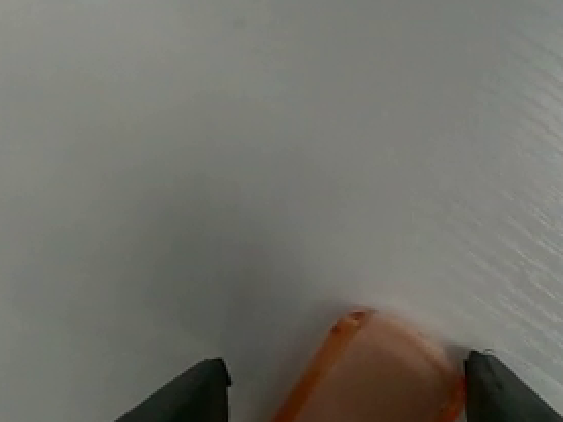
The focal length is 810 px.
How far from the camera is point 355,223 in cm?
14.8

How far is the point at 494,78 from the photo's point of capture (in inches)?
5.60

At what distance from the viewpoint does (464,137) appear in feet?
0.472

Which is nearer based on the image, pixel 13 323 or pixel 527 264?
pixel 527 264

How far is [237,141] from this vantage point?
0.153 metres

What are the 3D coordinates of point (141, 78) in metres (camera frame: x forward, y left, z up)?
(0.156, 0.025, 0.024)

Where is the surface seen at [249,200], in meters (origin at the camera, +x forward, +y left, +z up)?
(0.152, 0.006, 0.002)

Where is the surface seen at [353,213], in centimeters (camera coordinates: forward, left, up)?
(14.8, -1.4, 0.0)

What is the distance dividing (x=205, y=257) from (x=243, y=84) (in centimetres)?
3.3

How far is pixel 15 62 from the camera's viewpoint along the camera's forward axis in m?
0.161

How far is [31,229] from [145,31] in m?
0.044

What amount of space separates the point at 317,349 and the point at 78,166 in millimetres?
57

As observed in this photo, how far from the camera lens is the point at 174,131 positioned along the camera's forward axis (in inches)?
6.10

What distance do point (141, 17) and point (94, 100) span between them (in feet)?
0.059

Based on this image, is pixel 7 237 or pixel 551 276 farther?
pixel 7 237

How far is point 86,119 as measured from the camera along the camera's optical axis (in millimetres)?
158

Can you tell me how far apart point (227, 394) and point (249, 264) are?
0.082 feet

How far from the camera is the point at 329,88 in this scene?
14.9 centimetres

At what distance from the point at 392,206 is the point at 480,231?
1.7 centimetres

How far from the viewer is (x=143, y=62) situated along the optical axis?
15.6 centimetres
